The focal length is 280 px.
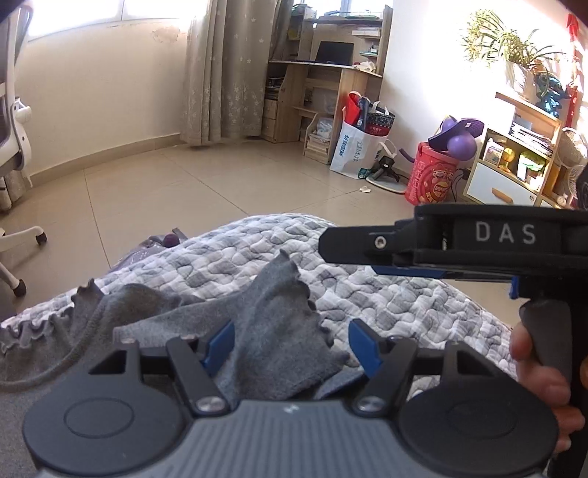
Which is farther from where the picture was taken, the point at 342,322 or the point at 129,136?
the point at 129,136

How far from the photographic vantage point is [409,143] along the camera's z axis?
1.550 meters

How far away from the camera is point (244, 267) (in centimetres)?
25.6

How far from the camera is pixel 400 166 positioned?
1636 millimetres

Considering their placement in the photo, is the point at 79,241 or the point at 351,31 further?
the point at 351,31

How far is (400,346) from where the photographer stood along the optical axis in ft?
0.291

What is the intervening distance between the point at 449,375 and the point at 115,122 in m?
2.161

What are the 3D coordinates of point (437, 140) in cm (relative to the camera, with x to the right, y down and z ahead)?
(79.1, -64.3, 123.2)

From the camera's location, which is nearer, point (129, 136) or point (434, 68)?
point (434, 68)

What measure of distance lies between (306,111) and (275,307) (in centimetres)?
219.1

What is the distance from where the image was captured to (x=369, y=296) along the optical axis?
9.71 inches

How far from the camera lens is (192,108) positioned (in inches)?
64.04

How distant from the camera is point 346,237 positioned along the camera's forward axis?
5.03 inches

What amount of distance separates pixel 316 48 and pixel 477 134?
159.7cm

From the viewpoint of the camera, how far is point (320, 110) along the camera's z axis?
1.973m

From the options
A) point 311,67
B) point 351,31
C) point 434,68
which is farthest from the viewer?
point 311,67

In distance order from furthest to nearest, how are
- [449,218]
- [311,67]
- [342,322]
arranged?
[311,67] → [342,322] → [449,218]

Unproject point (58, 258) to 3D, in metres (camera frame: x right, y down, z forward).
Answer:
(-0.886, -0.003, 0.775)

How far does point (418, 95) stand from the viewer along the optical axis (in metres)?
1.366

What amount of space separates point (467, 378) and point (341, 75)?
6.139 ft

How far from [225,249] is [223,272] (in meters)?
0.033

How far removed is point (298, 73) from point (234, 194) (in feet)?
4.536

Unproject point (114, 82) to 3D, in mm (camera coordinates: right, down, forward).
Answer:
(-1212, -1216, 1301)
